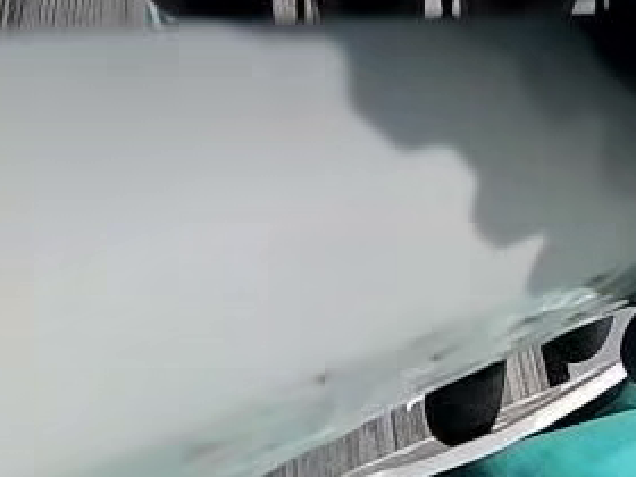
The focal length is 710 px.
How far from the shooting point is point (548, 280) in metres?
0.065

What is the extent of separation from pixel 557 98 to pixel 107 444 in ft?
0.152

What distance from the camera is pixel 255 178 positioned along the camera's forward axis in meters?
0.055

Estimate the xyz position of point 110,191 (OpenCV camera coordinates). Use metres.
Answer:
(-0.013, -0.003, 0.052)

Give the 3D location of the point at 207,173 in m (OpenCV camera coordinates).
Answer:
(-0.007, -0.004, 0.054)

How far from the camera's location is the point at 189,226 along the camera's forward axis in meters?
0.054

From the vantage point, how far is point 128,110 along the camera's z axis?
0.053m

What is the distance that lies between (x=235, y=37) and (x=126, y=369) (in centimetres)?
2.5

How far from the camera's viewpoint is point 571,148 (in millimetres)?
63

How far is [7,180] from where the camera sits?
0.165ft

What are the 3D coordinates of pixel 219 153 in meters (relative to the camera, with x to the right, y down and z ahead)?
(-0.007, -0.006, 0.054)

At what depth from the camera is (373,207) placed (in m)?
0.058

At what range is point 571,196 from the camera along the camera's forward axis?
0.064 metres

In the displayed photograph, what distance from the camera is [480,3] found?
0.069 m

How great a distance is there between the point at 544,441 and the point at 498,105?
80 millimetres
